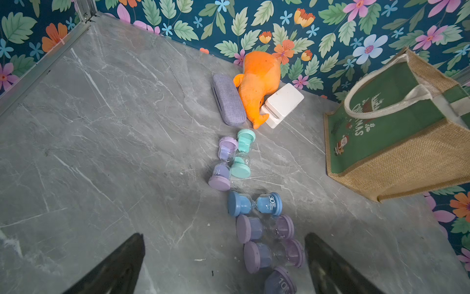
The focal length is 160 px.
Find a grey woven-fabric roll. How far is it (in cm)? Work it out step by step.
Location: (229, 102)
Endpoints: (217, 103), (239, 95)
Span in pixels = sqrt((239 - 217)^2 + (103 - 95)^2) = 23 px
True span: about 6.1 cm
Depth = focal length * true span / span in pixels = 160 * 6.1 / 23 = 42.4 cm
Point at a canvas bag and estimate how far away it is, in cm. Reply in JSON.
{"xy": [397, 133], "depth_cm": 32.8}
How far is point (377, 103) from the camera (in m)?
0.372
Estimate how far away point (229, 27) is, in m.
0.495
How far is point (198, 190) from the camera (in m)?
0.321
